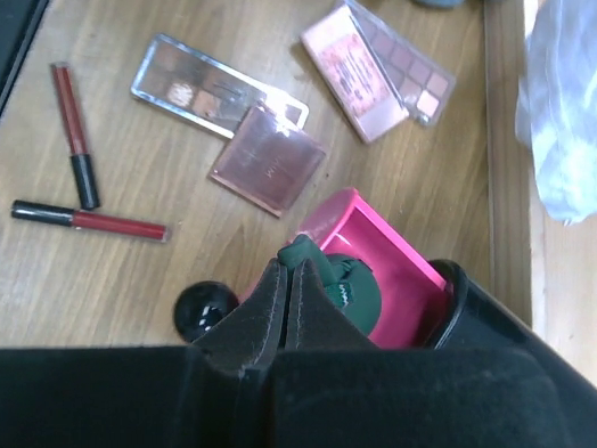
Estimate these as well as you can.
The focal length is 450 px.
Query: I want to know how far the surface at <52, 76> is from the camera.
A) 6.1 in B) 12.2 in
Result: B
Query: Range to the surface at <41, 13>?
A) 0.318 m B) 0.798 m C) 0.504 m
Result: A
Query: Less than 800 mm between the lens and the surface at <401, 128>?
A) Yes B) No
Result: A
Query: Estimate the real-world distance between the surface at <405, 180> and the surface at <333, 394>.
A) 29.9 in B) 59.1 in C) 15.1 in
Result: C
